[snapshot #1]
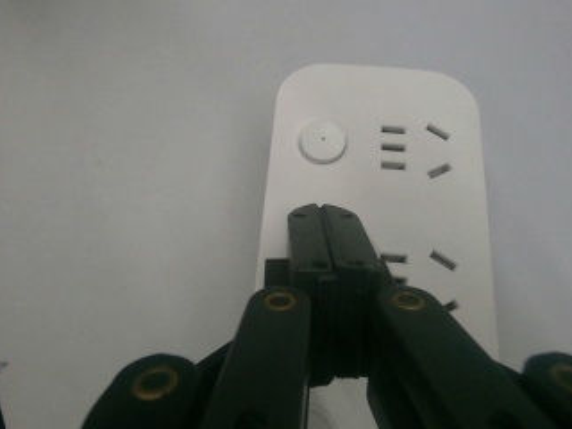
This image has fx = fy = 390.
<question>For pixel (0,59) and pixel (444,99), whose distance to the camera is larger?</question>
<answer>Pixel (0,59) sits farther back.</answer>
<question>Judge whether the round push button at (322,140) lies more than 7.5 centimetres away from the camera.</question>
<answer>yep</answer>
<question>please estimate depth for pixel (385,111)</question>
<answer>Estimated at 12.6 centimetres.</answer>
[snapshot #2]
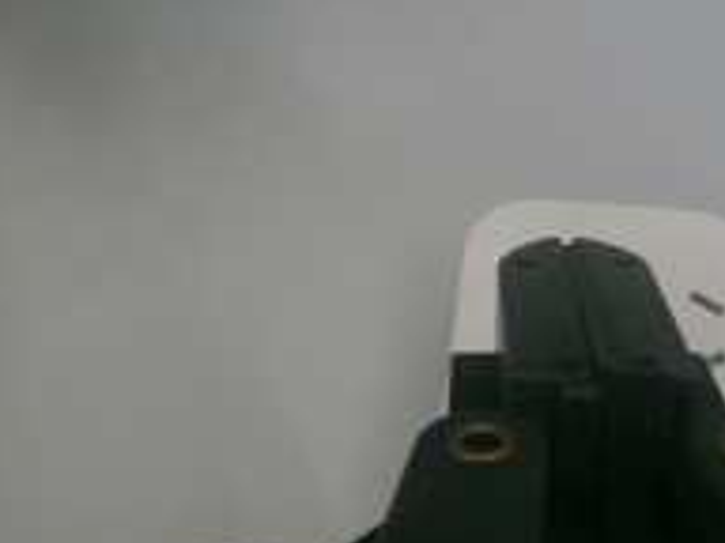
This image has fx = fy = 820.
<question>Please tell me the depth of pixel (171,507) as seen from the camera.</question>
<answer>Around 19.0 centimetres.</answer>
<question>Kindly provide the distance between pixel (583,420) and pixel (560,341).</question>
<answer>It comes to 1.0 centimetres.</answer>
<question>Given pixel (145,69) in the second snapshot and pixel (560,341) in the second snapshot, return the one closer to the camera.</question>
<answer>The closer one is pixel (560,341) in the second snapshot.</answer>
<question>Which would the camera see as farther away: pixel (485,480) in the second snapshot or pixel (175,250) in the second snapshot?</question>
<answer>Pixel (175,250) in the second snapshot is deeper.</answer>
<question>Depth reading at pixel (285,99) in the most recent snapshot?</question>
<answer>Close to 25.0 centimetres.</answer>
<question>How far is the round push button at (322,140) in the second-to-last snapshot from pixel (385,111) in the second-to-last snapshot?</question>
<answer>Best guess: 2.3 centimetres.</answer>
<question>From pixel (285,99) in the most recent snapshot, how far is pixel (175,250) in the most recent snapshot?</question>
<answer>Roughly 5.8 centimetres in a straight line.</answer>
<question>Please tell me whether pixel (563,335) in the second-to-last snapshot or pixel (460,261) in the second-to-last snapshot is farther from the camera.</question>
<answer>The more distant is pixel (563,335) in the second-to-last snapshot.</answer>
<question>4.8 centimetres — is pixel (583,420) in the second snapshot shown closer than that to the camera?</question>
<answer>nope</answer>
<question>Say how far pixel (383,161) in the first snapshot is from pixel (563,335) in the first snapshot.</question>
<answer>That's roughly 9.2 centimetres.</answer>
